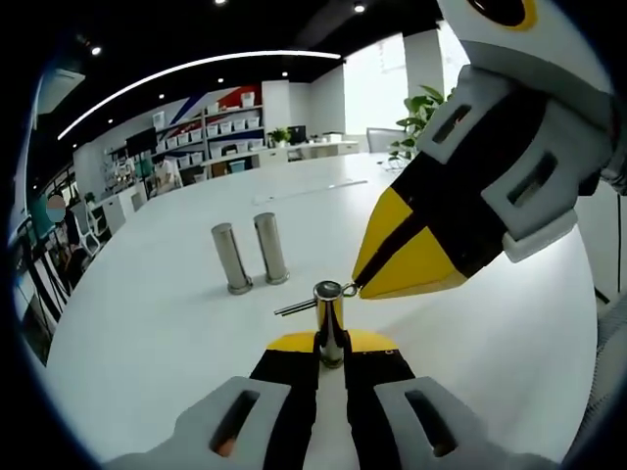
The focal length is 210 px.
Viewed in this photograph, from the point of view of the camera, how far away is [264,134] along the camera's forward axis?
177.16 inches

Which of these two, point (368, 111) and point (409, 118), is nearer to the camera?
point (409, 118)

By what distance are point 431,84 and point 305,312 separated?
10.202ft

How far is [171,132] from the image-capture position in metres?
3.614

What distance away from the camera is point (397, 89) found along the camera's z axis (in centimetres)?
264.1

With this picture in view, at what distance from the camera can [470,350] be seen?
0.106 metres

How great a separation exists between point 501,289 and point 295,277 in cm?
21.1

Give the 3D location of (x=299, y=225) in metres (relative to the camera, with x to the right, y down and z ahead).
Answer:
(-0.040, -0.021, 0.305)

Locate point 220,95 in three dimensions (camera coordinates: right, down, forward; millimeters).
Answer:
(-2772, -3790, 3951)

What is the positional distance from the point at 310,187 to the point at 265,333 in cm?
41.5

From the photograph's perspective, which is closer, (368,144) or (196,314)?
(196,314)

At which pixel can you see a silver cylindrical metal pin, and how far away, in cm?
(330,311), 9.2 cm

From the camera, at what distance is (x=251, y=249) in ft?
0.817

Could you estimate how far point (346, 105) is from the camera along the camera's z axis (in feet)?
12.895

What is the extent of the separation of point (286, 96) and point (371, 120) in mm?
2721

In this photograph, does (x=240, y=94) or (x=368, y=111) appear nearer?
(x=368, y=111)

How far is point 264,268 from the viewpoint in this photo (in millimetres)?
213

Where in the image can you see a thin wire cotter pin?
(295,308)

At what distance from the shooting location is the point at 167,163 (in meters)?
2.945
